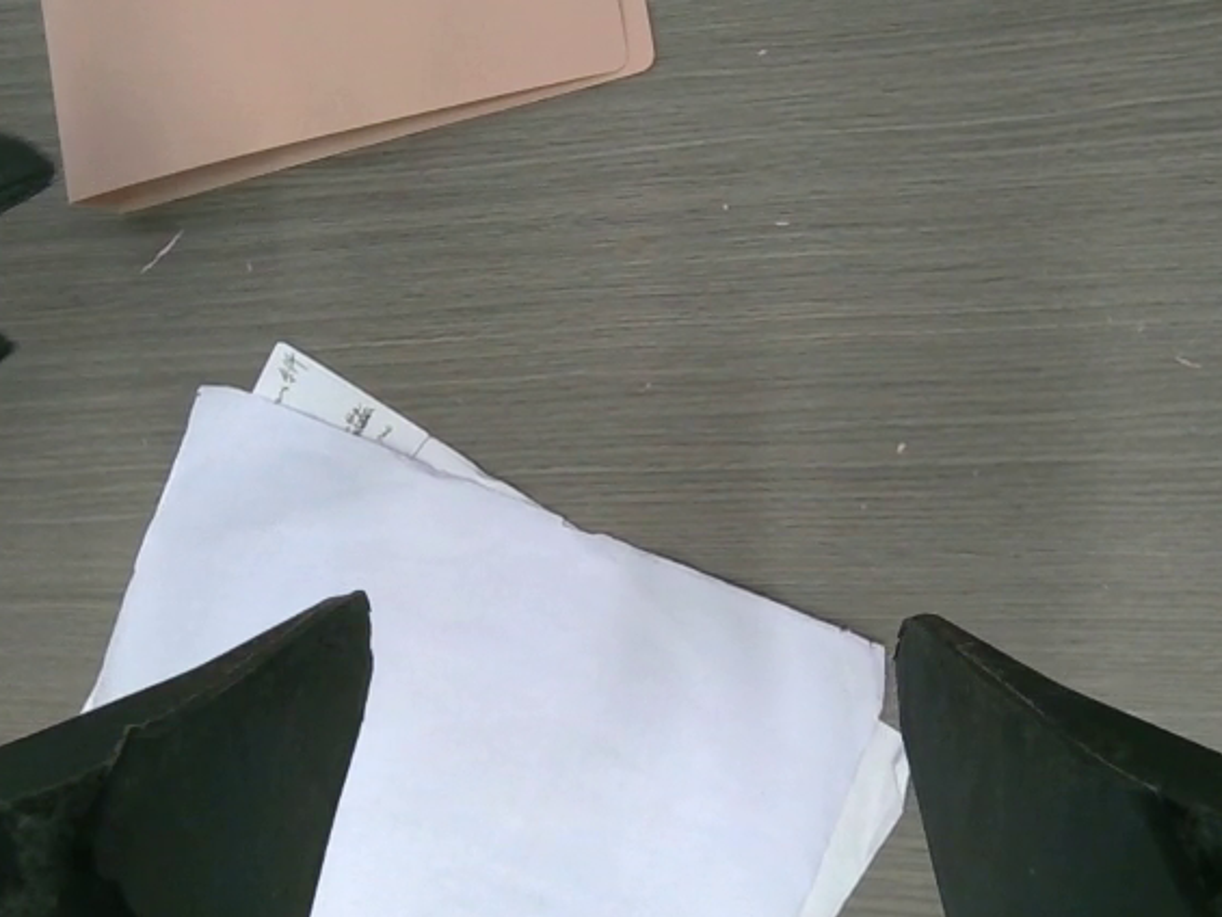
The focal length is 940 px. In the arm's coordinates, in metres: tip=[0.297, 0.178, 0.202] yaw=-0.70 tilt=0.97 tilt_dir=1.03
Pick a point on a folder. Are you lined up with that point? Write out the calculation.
Folder: pixel (219, 91)
Going straight down, the gripper lands at: (763, 605)
Gap right in the picture ≈ -0.210 m
Gap up in the picture ≈ 0.201 m
Picture right, in the arm's axes = (cos(yaw), sin(yaw)) = (cos(-0.70), sin(-0.70)) = (0.765, -0.644)
Picture up, in the arm's axes = (-sin(yaw), cos(yaw)) = (0.644, 0.765)
Move = gap right × picture right + gap up × picture up = -0.210 × (0.765, -0.644) + 0.201 × (0.644, 0.765) = (-0.031, 0.289) m
New position = tip + move = (0.297, 0.178) + (-0.031, 0.289) = (0.266, 0.467) m
Length of the move = √((-0.031)² + 0.289²) = 0.291 m
Lined up (within 0.02 m)? 0.291 ≥ 0.02, so no
